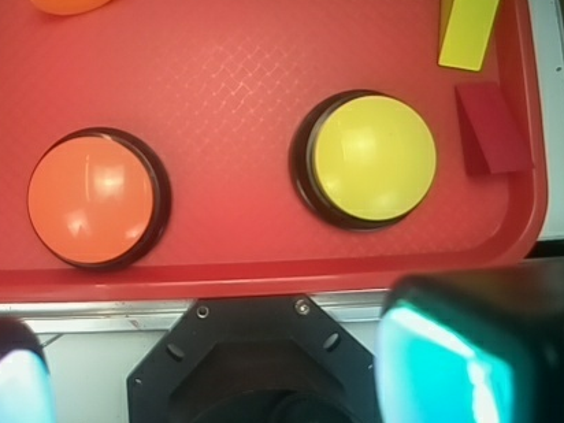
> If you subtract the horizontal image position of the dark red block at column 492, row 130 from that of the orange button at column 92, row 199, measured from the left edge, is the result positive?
no
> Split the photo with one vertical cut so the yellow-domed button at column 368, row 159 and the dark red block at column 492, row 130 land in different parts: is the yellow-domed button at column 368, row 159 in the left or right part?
left
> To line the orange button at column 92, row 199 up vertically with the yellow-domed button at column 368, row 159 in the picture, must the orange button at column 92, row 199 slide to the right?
yes
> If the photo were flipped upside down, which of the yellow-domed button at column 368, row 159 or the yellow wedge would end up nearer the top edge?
the yellow-domed button
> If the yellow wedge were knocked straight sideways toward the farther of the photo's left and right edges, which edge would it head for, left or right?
left
